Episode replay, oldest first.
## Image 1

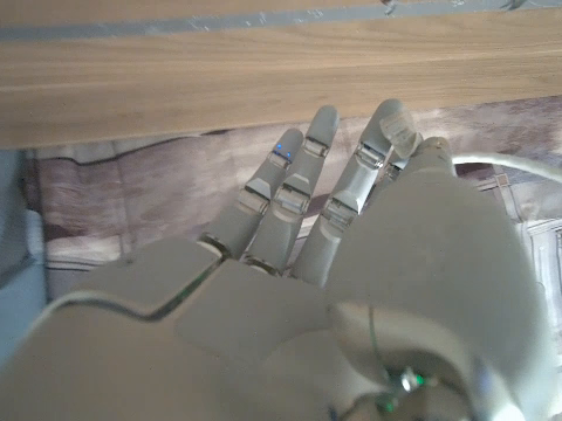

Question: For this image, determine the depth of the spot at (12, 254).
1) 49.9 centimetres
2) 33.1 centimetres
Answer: 1) 49.9 centimetres

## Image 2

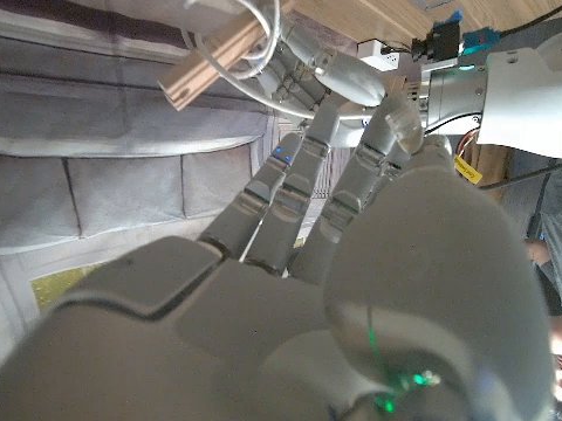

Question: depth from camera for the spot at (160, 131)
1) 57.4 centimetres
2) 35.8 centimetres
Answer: 1) 57.4 centimetres

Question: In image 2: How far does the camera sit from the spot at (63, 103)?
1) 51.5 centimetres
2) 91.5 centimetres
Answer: 1) 51.5 centimetres

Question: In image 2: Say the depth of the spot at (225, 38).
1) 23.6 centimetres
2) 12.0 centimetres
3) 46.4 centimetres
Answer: 1) 23.6 centimetres

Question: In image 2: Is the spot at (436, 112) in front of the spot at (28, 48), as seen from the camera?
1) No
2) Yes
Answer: 2) Yes

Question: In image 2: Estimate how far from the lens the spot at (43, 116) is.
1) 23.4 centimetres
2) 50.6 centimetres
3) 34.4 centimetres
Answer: 2) 50.6 centimetres

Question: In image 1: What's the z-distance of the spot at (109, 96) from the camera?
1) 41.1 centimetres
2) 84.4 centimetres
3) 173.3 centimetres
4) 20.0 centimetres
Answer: 1) 41.1 centimetres

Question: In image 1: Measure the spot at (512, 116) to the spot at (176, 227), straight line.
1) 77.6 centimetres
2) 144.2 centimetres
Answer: 1) 77.6 centimetres

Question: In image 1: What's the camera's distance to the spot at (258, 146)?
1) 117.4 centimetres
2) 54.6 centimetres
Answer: 2) 54.6 centimetres

